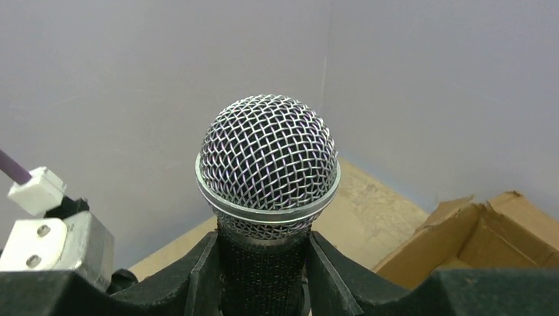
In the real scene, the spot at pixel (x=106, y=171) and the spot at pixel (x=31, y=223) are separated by 33.7 cm, point to point.
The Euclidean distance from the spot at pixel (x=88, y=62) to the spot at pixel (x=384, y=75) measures 46.0 cm.
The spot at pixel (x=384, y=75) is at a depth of 58.7 cm.
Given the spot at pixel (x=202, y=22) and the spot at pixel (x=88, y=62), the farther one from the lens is the spot at pixel (x=202, y=22).
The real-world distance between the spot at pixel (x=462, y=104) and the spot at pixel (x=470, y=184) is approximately 13.7 cm.
